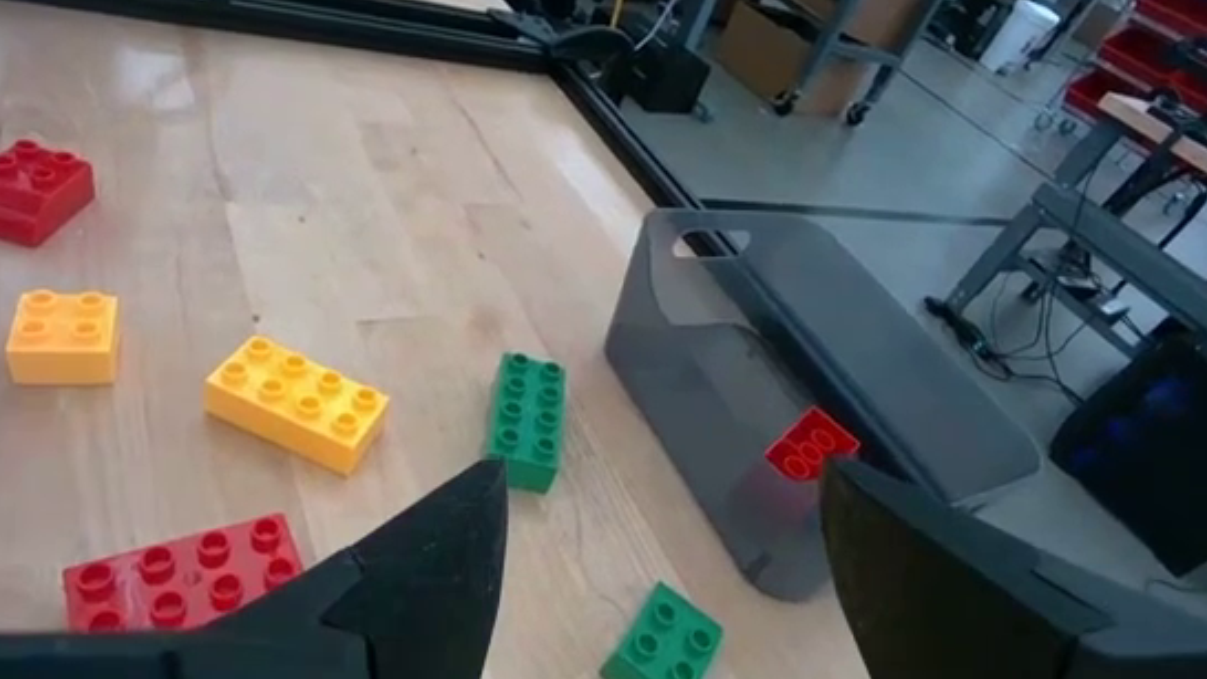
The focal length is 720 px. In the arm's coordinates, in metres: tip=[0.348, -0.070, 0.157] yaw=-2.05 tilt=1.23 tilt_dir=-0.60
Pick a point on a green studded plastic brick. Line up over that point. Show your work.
Green studded plastic brick: pixel (659, 662)
Going straight down, the gripper lands: below the picture
Offset right in the picture ≈ 0.065 m
Offset up in the picture ≈ 0.055 m
Picture right, in the arm's axes = (cos(yaw), sin(yaw)) = (cos(-2.05), sin(-2.05)) = (-0.461, -0.887)
Picture up, in the arm's axes = (-sin(yaw), cos(yaw)) = (0.887, -0.461)
Move = offset right × picture right + offset up × picture up = 0.065 × (-0.461, -0.887) + 0.055 × (0.887, -0.461) = (0.019, -0.083) m
New position = tip + move = (0.348, -0.070) + (0.019, -0.083) = (0.367, -0.153) m
Length of the move = √(0.019² + (-0.083)²) = 0.085 m
Lined up before moving (within 0.02 m)? 0.085 ≥ 0.02, so no
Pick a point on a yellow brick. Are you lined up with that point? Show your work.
Yellow brick: pixel (275, 394)
Going straight down, the gripper lands: below the picture
Offset right in the picture ≈ -0.093 m
Offset up in the picture ≈ 0.132 m
Picture right, in the arm's axes = (cos(yaw), sin(yaw)) = (cos(-2.05), sin(-2.05)) = (-0.461, -0.887)
Picture up, in the arm's axes = (-sin(yaw), cos(yaw)) = (0.887, -0.461)
Move = offset right × picture right + offset up × picture up = -0.093 × (-0.461, -0.887) + 0.132 × (0.887, -0.461) = (0.160, 0.022) m
New position = tip + move = (0.348, -0.070) + (0.160, 0.022) = (0.508, -0.048) m
Length of the move = √(0.160² + 0.022²) = 0.162 m
Lined up (within 0.02 m)? 0.162 ≥ 0.02, so no
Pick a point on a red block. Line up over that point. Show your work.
Red block: pixel (177, 582)
Going straight down, the gripper lands: below the picture
Offset right in the picture ≈ -0.097 m
Offset up in the picture ≈ 0.052 m
Picture right, in the arm's axes = (cos(yaw), sin(yaw)) = (cos(-2.05), sin(-2.05)) = (-0.461, -0.887)
Picture up, in the arm's axes = (-sin(yaw), cos(yaw)) = (0.887, -0.461)
Move = offset right × picture right + offset up × picture up = -0.097 × (-0.461, -0.887) + 0.052 × (0.887, -0.461) = (0.091, 0.062) m
New position = tip + move = (0.348, -0.070) + (0.091, 0.062) = (0.439, -0.008) m
Length of the move = √(0.091² + 0.062²) = 0.110 m
Lined up before moving (within 0.02 m)? 0.110 ≥ 0.02, so no
